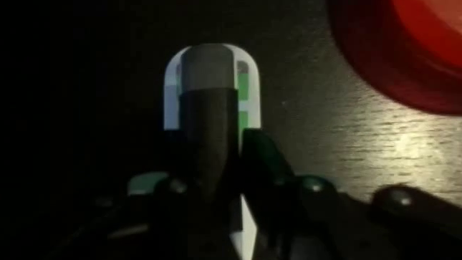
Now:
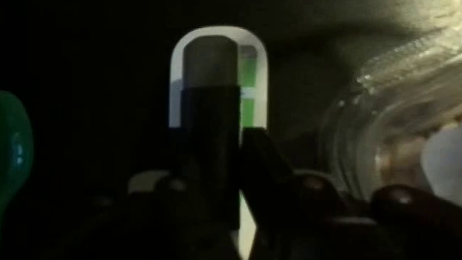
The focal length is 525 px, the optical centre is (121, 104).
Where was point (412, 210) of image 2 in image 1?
on the gripper
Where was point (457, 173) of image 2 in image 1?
out of view
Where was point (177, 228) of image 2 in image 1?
on the gripper
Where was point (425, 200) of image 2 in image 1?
on the gripper
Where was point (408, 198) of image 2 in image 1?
on the gripper
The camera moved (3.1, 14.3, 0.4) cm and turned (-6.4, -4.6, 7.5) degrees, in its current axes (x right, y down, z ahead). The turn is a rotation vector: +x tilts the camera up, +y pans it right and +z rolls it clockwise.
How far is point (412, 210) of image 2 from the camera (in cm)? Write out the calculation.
In image 1: it moves with the camera, so can't triangulate
Depth by eye ≈ 11.4 cm
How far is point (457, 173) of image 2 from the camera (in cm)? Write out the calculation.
In image 1: out of view, so can't triangulate
Depth by eye ≈ 15.3 cm
